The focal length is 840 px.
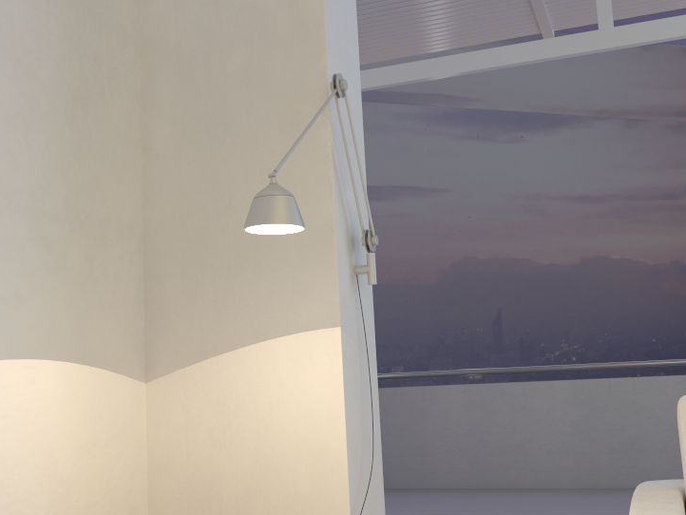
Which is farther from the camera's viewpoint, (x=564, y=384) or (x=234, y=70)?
(x=564, y=384)

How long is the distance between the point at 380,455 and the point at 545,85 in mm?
9306

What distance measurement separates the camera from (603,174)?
35.8 ft

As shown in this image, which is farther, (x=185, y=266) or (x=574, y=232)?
(x=574, y=232)

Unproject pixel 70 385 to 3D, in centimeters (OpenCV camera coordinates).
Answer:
(-80, 38, 249)

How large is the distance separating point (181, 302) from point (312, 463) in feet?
2.28

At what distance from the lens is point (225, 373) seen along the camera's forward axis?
2.76 meters

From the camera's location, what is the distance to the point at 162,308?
2863 millimetres

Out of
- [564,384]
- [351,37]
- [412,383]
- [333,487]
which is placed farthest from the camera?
[412,383]

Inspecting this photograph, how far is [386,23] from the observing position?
633 cm

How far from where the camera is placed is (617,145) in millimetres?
11060

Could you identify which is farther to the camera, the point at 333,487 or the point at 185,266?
the point at 185,266

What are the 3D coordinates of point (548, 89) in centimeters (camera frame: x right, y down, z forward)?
(278, -226, 1132)

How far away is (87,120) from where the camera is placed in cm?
268

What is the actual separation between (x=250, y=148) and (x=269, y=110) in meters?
0.14

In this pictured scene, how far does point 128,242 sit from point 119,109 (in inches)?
17.8

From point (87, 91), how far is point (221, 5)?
565mm

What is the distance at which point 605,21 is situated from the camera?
4.99 meters

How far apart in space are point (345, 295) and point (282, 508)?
695 millimetres

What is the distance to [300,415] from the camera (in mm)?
2654

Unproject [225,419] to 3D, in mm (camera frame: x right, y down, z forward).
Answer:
(-380, 525, 2740)

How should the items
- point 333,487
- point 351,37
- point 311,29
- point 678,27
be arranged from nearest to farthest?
point 333,487 → point 311,29 → point 351,37 → point 678,27

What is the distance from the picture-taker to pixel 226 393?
2.75m
